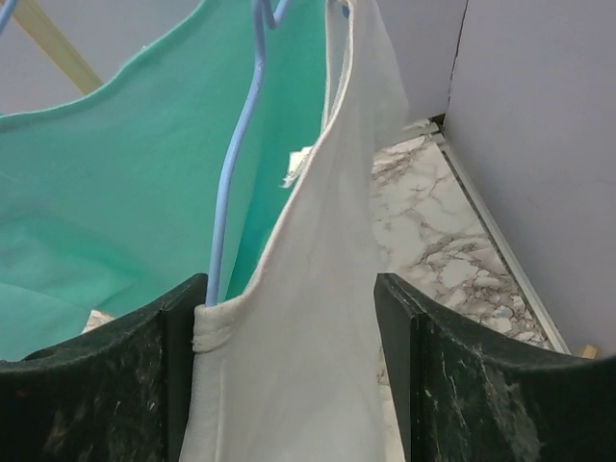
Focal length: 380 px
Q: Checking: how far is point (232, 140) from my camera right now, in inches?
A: 14.2 inches
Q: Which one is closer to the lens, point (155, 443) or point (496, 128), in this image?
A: point (155, 443)
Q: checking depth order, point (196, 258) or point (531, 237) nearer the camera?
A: point (196, 258)
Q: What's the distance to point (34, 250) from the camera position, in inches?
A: 11.8 inches
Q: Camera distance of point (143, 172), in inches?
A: 12.4 inches
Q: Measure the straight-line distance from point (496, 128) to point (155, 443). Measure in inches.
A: 24.6 inches
